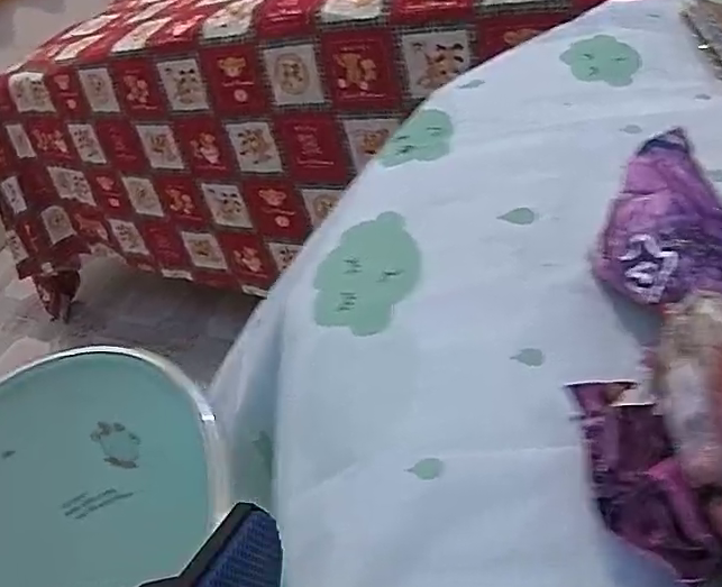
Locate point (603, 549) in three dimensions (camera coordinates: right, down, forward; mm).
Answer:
(55, 61, 149)

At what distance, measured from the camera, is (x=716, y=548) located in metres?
0.12

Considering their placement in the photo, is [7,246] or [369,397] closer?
[369,397]

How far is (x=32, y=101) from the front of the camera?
3.661ft

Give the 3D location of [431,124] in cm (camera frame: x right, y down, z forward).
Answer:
(3.4, -8.6, 34.6)

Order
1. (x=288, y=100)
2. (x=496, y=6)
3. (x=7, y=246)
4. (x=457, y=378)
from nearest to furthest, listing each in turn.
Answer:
1. (x=457, y=378)
2. (x=496, y=6)
3. (x=288, y=100)
4. (x=7, y=246)

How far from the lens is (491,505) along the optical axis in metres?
0.17

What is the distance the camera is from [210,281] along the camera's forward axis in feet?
3.85

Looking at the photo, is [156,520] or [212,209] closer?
[156,520]

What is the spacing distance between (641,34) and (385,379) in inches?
11.66

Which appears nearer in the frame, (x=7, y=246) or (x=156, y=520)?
(x=156, y=520)

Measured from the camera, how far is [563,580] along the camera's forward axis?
146 millimetres

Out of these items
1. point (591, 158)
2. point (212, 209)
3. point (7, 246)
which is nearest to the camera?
point (591, 158)

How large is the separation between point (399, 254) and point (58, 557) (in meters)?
0.27

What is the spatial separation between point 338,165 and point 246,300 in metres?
0.60

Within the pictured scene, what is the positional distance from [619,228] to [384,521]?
11.4cm

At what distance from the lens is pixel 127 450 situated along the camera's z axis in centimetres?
34.0

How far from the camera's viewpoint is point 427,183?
0.989 feet

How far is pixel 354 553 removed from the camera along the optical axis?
0.553ft

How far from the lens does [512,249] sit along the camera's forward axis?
0.822ft

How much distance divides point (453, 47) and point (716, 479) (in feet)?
2.02

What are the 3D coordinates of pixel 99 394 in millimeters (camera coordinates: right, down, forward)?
(-131, 47, 321)

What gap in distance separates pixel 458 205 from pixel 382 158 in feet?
0.23
